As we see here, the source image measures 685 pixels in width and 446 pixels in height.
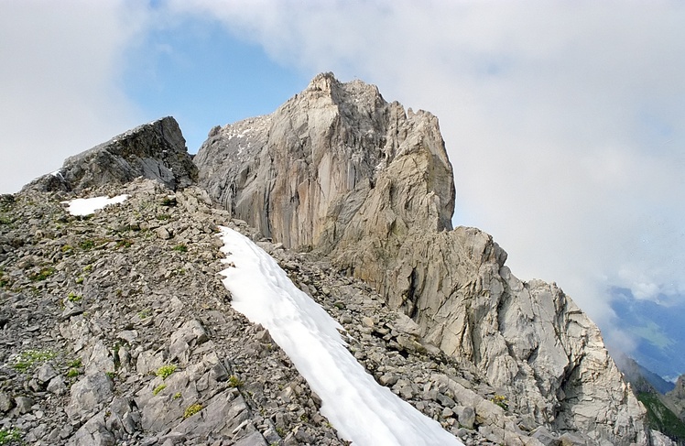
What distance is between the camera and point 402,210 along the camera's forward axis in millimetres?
64375

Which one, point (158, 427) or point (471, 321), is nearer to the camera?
point (158, 427)

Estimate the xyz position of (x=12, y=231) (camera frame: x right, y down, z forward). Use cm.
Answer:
(-1375, 34, 2127)

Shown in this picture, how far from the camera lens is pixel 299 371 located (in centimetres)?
1278

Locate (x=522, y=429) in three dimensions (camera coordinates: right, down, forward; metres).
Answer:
(5.28, 6.04, 14.97)

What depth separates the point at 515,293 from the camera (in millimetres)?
60219

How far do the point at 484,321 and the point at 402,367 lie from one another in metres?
43.5

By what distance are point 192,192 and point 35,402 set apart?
63.5 ft

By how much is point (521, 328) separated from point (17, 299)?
2066 inches

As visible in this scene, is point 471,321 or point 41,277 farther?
point 471,321

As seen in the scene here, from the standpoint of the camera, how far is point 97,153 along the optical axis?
32750mm

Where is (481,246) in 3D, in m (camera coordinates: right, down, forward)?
(16.35, 2.81, 60.16)

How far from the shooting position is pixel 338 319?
18.9 metres

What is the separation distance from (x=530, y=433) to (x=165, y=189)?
21330 millimetres

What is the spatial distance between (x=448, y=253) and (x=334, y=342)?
46.8 meters

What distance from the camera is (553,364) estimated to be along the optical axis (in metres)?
56.1

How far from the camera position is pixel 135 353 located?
41.3ft

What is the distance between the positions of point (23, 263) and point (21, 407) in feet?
29.7

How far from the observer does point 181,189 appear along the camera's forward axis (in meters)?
34.8

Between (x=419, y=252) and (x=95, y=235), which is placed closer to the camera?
(x=95, y=235)

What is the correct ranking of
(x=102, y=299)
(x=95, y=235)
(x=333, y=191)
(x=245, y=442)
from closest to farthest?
(x=245, y=442)
(x=102, y=299)
(x=95, y=235)
(x=333, y=191)

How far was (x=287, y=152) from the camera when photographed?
72.9 metres

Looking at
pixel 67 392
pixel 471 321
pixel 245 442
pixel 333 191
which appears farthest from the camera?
pixel 333 191
